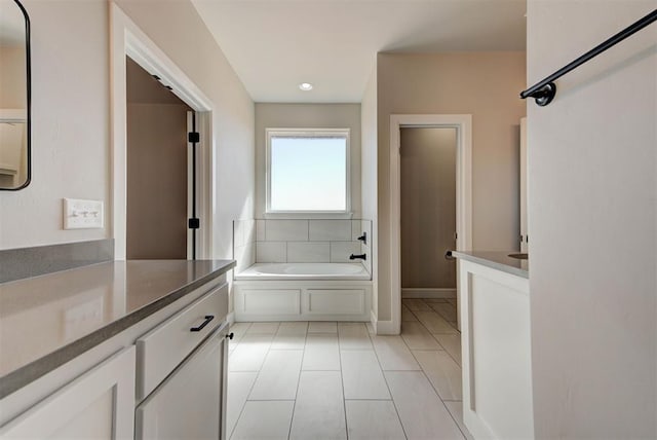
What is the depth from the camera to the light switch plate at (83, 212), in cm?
114.6
